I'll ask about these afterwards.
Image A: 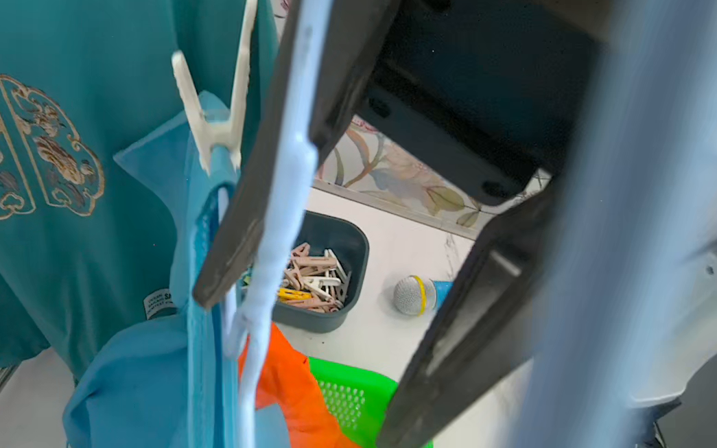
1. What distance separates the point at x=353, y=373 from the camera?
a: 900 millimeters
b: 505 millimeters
b
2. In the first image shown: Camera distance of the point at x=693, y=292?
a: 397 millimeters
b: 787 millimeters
a
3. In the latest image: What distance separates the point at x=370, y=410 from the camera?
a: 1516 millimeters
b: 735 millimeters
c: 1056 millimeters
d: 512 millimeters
d
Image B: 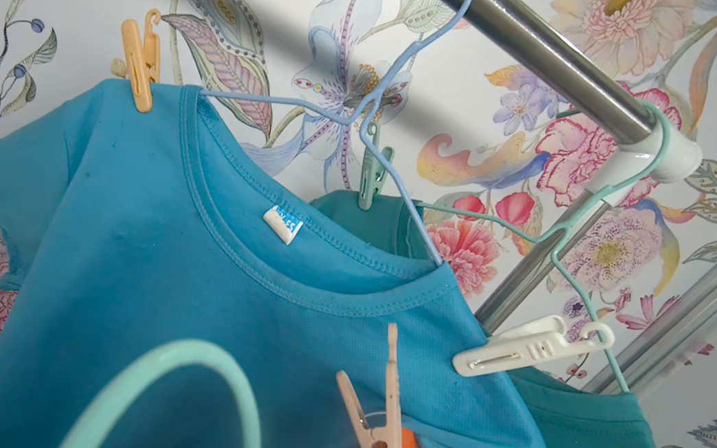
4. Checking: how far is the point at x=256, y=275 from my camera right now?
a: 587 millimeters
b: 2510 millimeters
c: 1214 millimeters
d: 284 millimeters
d
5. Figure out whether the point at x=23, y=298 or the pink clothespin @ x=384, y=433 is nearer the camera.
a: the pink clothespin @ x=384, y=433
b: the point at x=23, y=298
a
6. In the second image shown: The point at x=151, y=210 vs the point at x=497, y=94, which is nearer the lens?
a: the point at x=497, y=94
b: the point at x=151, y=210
b
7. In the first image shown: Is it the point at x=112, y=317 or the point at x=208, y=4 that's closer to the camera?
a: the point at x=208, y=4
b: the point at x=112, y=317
a
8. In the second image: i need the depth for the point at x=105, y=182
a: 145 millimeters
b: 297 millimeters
b
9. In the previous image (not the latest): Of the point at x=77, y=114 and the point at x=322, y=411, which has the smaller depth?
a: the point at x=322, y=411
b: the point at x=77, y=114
b
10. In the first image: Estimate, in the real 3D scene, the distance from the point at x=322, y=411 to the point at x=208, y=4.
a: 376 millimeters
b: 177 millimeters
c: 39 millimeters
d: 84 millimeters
a
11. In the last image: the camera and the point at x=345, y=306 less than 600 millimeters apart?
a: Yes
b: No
a
